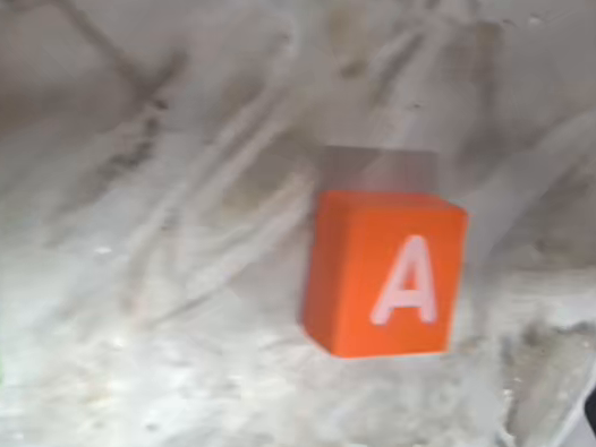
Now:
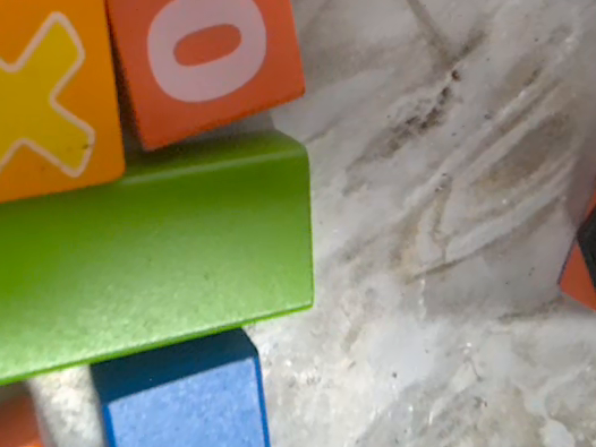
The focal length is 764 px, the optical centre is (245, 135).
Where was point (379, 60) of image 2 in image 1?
[62, 101]
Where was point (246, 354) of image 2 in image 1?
out of view
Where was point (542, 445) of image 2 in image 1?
out of view
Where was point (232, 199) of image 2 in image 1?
out of view
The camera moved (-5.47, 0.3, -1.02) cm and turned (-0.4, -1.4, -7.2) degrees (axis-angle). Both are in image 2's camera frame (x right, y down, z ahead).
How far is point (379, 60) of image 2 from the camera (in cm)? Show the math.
Same point in image 1: (62, 101)
Lens distortion: small
Without the rotation = (62, 101) rotated by (0.4, 1.4, 7.2) degrees = (87, 74)
Disparity in x = 87 - 379 = -292 px
Pixels from centre = 87 - 245 = -158 px
Depth = (focal length * move right - pixels from centre * move ahead) / disparity = (764 * (-5.47) - (-158) * (-1.02)) / (-292) = (-4179.08 - 161.16) / (-292) = -4340.24 / (-292) = 14.9 cm
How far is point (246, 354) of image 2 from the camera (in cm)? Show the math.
Same point in image 1: out of view, so can't triangulate
Depth ≈ 13.7 cm
